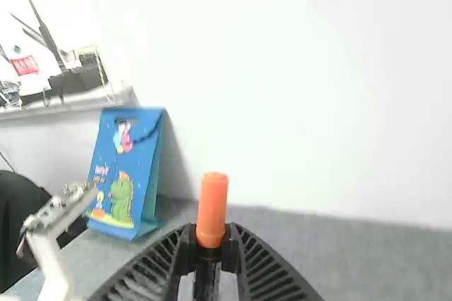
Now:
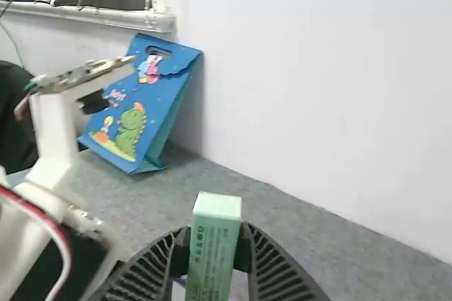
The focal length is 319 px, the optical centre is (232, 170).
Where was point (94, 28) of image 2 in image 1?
[64, 117]
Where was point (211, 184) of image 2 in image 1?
hidden
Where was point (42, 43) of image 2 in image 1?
[22, 142]
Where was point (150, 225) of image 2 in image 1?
hidden
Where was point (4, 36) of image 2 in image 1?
out of view
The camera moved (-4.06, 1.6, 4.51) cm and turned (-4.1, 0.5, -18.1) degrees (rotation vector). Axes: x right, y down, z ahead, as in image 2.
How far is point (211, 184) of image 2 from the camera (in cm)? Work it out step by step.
Same point in image 1: hidden, so can't triangulate
Estimated depth ≈ 67.5 cm
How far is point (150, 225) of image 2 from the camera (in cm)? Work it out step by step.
Same point in image 1: hidden, so can't triangulate
Estimated depth ≈ 54.9 cm
